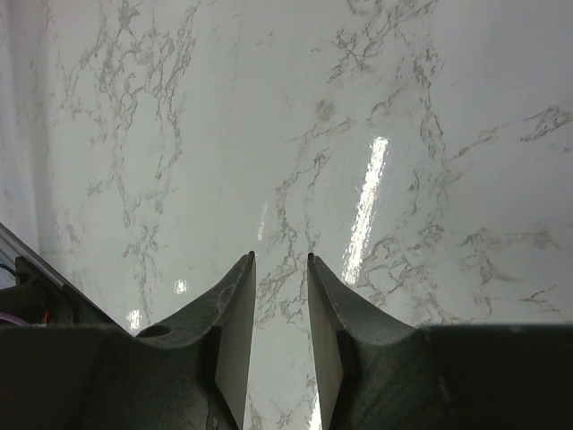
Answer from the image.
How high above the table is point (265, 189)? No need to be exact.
It's 0 centimeters up.
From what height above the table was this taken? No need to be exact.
It's 20 centimeters up.
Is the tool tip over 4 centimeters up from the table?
Yes.
